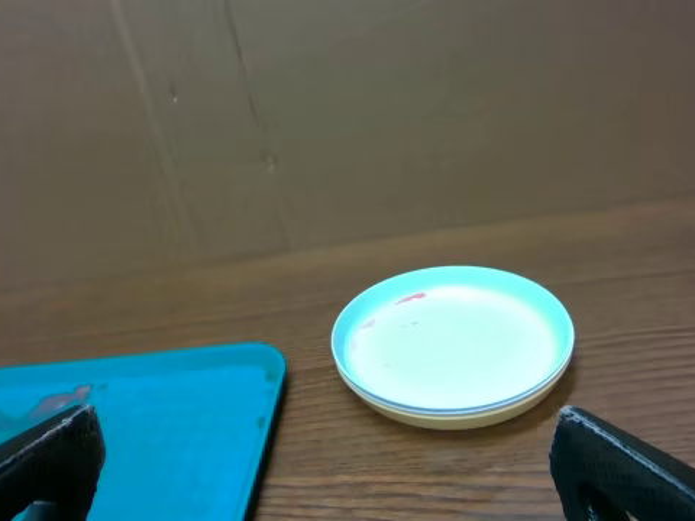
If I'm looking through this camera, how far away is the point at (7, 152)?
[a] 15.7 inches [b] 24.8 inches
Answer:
[b]
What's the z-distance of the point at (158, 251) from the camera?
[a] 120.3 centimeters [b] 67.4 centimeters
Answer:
[b]
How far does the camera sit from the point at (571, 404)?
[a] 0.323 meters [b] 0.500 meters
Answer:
[a]
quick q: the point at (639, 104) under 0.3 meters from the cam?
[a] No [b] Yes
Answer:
[a]
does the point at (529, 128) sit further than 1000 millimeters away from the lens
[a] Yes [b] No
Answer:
[b]
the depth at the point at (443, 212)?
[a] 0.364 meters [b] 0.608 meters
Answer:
[b]
